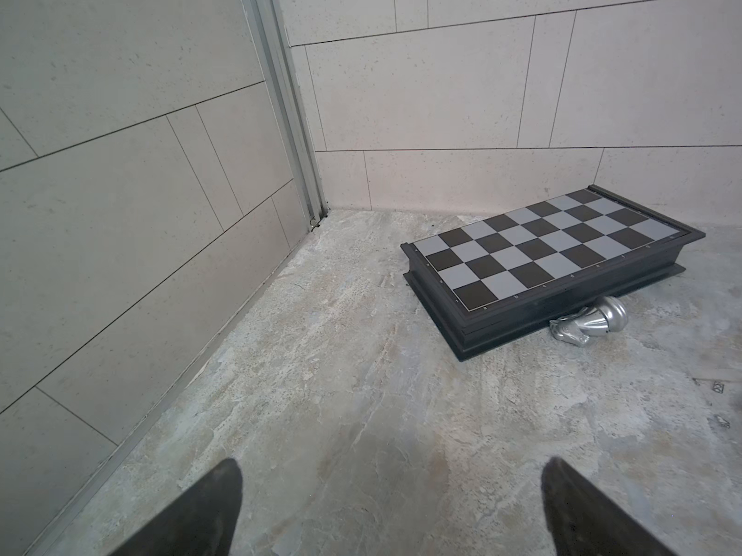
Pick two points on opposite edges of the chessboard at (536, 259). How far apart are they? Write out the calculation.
True size ≈ 25.3 cm
Opposite edges: (422, 301), (660, 214)
Apparent size = √((660 - 422)² + (301 - 214)²) = 253 px
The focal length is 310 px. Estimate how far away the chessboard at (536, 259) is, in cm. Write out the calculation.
Depth = focal length · true size / apparent size = 310 · 25.3 / 253 = 31.0 cm
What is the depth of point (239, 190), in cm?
39.2
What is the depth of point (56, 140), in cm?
23.2
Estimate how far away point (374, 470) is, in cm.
20.5
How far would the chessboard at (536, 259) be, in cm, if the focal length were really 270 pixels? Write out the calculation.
Depth = focal length · true size / apparent size = 270 · 25.3 / 253 = 27.0 cm
